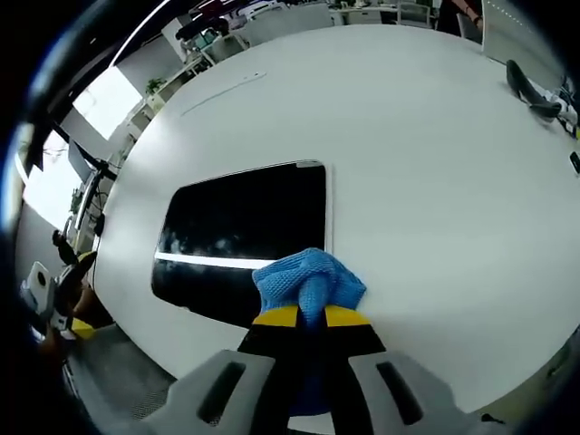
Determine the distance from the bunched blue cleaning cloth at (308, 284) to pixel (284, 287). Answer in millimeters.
14 millimeters
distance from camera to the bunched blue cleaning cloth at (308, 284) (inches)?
4.0 inches
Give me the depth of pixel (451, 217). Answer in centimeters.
12.8 centimeters
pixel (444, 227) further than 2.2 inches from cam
yes
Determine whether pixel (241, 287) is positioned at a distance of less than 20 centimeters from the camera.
yes
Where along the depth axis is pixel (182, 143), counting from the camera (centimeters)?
32.7 centimeters
